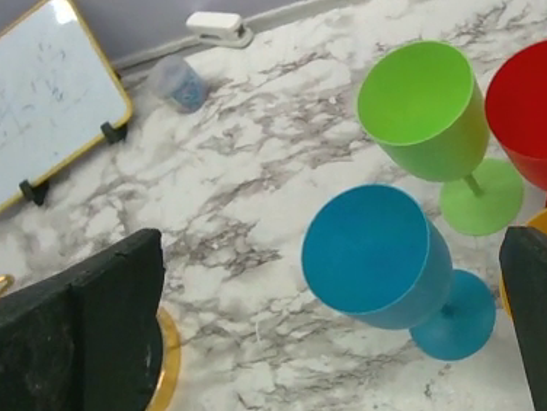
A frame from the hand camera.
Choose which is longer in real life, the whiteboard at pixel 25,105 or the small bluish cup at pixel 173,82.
the whiteboard

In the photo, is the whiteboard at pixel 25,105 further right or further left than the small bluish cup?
left

